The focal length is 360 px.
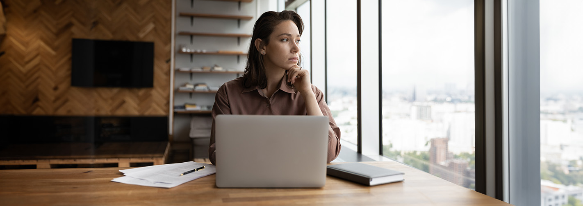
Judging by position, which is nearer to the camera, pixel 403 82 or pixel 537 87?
pixel 537 87

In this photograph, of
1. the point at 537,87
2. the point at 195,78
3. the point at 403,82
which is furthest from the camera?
the point at 195,78

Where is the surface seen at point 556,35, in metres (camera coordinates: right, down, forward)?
(1.02, -0.26, 1.40)

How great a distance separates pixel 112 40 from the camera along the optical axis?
15.3 feet

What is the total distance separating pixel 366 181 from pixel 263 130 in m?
0.35

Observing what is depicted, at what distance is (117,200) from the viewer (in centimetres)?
90

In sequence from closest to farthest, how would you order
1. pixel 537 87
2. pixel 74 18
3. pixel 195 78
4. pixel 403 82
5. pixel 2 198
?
1. pixel 2 198
2. pixel 537 87
3. pixel 403 82
4. pixel 74 18
5. pixel 195 78

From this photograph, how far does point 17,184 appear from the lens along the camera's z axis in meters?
1.04

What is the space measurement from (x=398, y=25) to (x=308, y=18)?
183 centimetres

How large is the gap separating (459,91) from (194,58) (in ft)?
13.7

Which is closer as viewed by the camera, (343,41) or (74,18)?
(343,41)

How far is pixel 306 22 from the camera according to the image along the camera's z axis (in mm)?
4457

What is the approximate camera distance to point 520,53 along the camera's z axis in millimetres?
1520

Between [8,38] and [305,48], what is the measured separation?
11.1 feet

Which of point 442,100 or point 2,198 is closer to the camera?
point 2,198

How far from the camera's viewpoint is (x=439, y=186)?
1068 millimetres

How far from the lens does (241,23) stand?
5566mm

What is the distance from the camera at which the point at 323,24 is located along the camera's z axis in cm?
396

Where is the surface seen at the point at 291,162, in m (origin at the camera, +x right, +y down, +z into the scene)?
(0.00, 0.16, 0.97)

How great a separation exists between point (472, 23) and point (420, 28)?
58 cm

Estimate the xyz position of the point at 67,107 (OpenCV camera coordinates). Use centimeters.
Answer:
(-274, 5, 446)

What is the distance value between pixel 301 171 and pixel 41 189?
70 cm

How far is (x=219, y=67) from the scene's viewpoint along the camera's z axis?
5.27m
